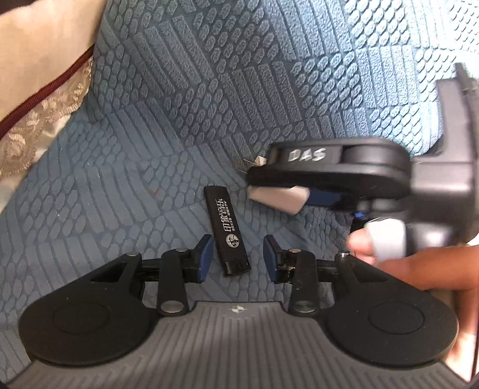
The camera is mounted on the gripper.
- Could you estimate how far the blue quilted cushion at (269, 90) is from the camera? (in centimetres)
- 18.1 centimetres
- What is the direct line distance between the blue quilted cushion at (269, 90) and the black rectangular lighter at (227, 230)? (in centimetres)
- 12.5 centimetres
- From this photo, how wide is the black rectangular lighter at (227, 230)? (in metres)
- 0.022 metres
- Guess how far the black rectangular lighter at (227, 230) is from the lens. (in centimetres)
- 18.1 centimetres
